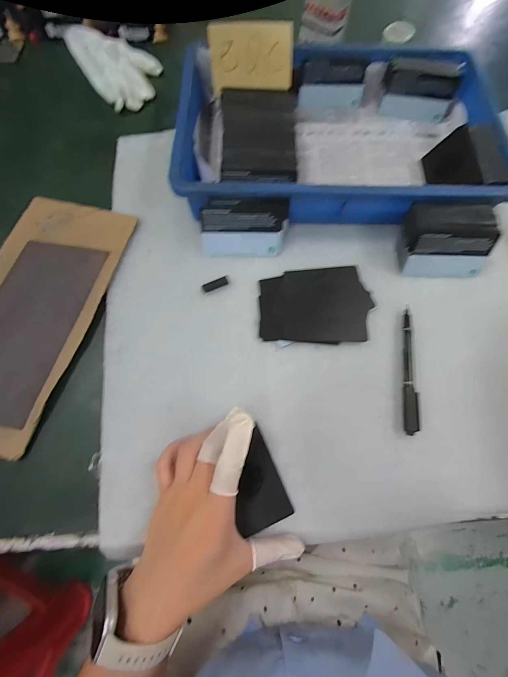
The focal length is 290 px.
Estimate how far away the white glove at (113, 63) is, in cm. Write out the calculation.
Endpoints: (75, 24), (151, 100)
Real size ~ 16.0 cm
Size in pixels = sqrt((151 - 75)**2 + (100 - 24)**2) = 107 px
Distance from the camera = focal length * real size / size in pixels = 290 * 16.0 / 107 = 43.4 cm
